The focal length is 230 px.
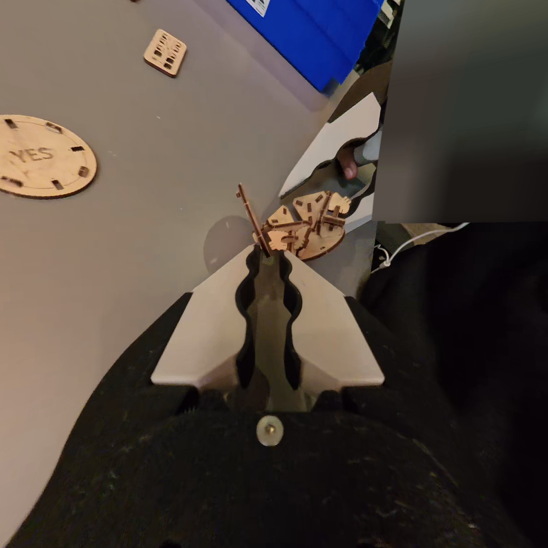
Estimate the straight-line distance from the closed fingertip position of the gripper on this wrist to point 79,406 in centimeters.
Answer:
12.4

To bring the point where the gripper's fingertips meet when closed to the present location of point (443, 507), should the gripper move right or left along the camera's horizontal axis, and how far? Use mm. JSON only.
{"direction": "right", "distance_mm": 30}

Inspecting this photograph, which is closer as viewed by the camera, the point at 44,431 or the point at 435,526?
the point at 435,526

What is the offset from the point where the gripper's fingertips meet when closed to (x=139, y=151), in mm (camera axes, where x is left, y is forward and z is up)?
(94, 8, 71)

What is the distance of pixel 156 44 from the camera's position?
201mm

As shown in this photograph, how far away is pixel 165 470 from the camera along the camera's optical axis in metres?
0.04

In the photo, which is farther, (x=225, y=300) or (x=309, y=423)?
(x=225, y=300)

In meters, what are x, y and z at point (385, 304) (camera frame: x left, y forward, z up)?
(-0.107, 0.219, -0.029)

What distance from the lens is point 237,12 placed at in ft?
0.99

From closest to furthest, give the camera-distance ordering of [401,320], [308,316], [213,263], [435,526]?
[435,526] < [308,316] < [213,263] < [401,320]

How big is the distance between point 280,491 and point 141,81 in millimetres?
261

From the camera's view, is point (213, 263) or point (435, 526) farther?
point (213, 263)

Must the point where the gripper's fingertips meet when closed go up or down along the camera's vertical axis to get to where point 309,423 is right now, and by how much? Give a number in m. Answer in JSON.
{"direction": "down", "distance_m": 0.048}

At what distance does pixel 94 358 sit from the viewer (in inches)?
4.33

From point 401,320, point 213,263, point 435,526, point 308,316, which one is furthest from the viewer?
point 401,320

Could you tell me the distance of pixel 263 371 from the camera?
150 mm

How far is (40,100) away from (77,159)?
0.05 meters

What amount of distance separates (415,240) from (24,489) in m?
0.42

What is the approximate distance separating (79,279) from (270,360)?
118 mm

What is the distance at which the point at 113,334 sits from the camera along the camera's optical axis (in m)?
0.12

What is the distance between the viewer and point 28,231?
0.12 meters

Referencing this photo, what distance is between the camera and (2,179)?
11.3 cm

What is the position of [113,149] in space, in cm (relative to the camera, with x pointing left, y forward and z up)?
(10.6, 15.2, 8.2)

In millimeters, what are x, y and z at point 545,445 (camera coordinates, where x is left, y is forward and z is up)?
(-143, 121, -90)

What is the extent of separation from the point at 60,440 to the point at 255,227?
0.433ft

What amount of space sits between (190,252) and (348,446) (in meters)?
0.14

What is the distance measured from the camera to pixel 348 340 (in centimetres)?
7.6
